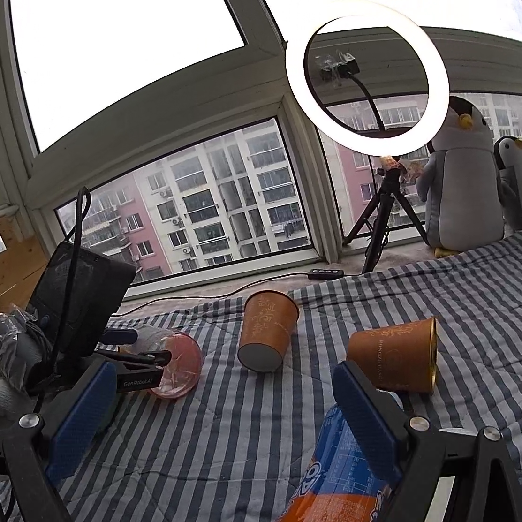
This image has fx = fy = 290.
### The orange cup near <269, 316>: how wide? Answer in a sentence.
It measures about 58 millimetres.

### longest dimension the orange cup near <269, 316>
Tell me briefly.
Looks like 104 millimetres.

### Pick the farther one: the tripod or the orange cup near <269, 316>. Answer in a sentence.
That would be the tripod.

